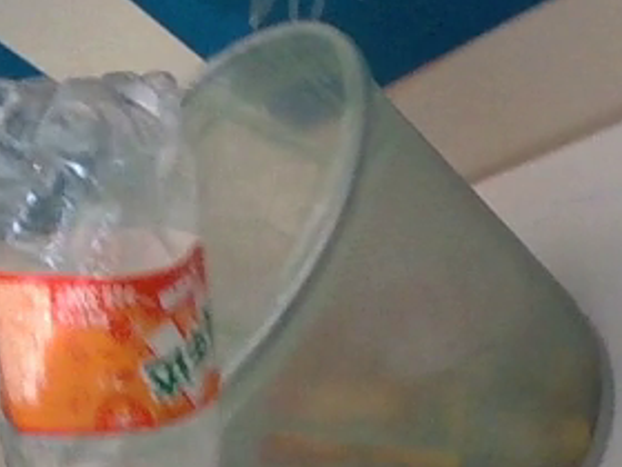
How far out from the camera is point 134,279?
0.694ft

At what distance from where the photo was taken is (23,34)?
707mm

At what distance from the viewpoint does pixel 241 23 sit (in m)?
0.662

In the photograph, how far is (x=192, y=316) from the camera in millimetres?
222

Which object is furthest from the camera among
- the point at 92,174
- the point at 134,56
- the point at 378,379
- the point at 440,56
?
the point at 134,56

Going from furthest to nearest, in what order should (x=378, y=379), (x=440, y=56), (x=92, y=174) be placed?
(x=440, y=56), (x=378, y=379), (x=92, y=174)

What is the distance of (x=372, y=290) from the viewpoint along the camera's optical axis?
1.271ft

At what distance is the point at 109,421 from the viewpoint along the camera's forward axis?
0.713 ft

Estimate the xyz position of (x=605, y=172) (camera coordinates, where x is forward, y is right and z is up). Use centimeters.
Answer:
(65.4, 22.5, 4.6)

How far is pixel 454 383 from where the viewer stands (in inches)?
17.14

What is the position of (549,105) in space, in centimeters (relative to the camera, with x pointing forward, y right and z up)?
(67.8, 18.8, 10.0)

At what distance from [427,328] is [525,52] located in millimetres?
304

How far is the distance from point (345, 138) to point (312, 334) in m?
0.088

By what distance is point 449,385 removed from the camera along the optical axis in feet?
1.421

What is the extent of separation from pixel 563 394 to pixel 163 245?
35.3 centimetres

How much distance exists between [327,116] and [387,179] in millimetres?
150

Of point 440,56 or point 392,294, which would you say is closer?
point 392,294

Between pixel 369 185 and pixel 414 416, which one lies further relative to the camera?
pixel 414 416

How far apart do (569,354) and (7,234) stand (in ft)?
1.256

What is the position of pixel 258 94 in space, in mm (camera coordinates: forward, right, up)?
(551, -32, 86)

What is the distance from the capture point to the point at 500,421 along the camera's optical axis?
46.5 centimetres

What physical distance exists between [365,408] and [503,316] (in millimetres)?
100
